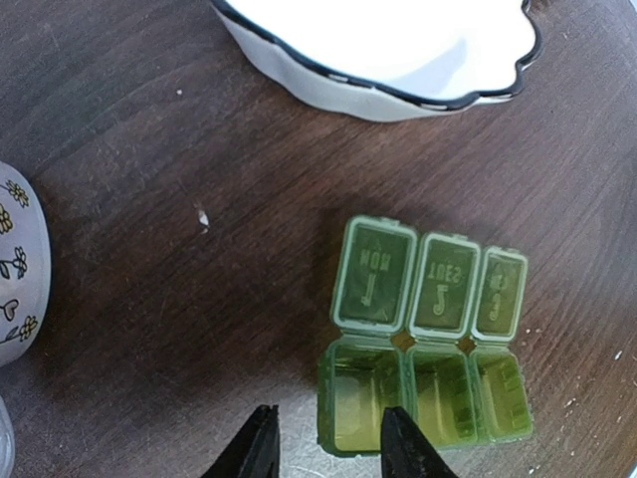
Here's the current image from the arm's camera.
| camera depth of the surface at x=267, y=388 | 12 cm |
| the surface at x=208, y=176 distance from viewpoint | 12 cm |
| distance from camera to the surface at x=382, y=194 | 13 cm |
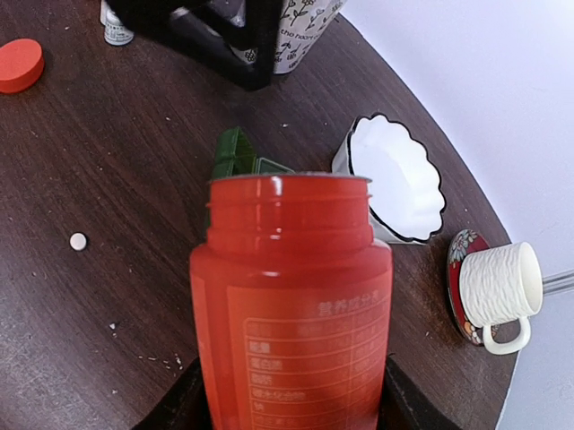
| camera depth of the surface at x=368, y=159 | 31 cm |
| the surface at x=363, y=92 distance from viewpoint | 38 cm |
| distance from camera to the surface at x=150, y=319 | 18 cm |
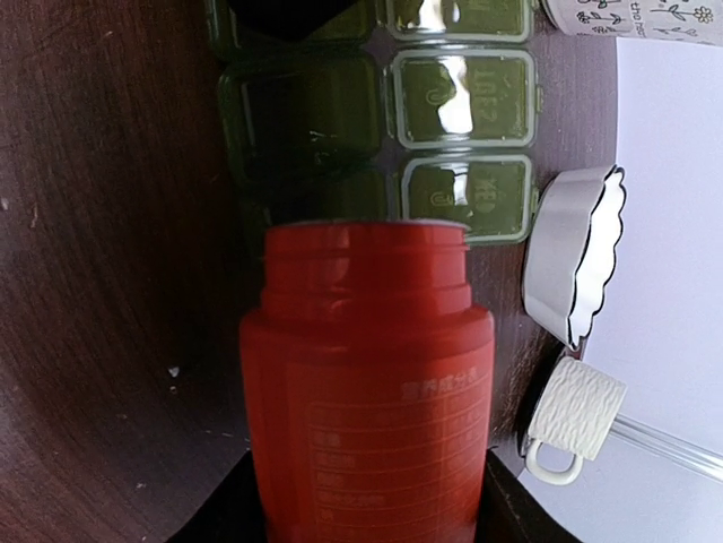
| camera depth of the surface at x=159, y=96 | 8 cm |
| the surface at x=491, y=182 distance from viewpoint | 10 cm |
| distance from camera to the surface at x=376, y=71 | 9 cm |
